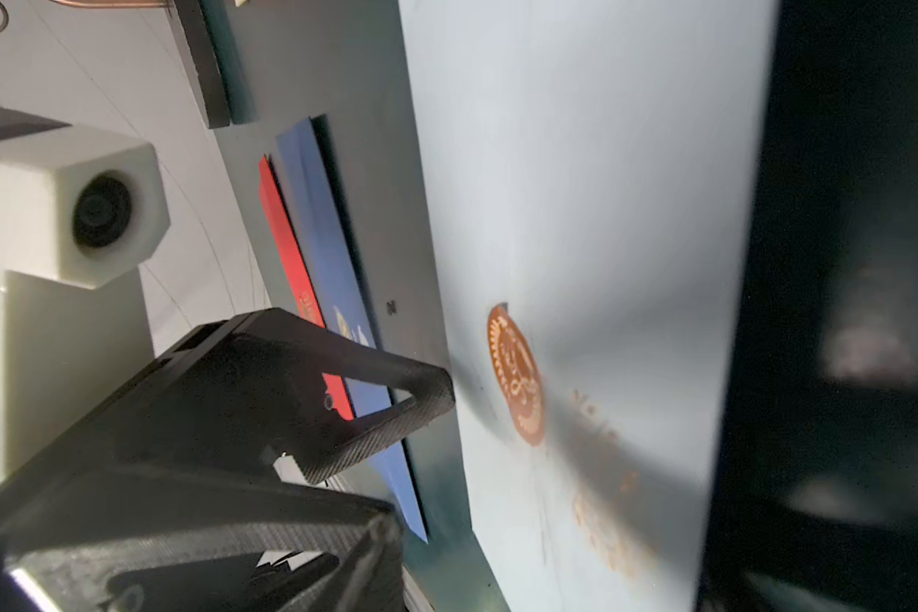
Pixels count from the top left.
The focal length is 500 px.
Query: Measure how far the round orange seal is from the gripper's fingertips.
Result: 3.8 cm
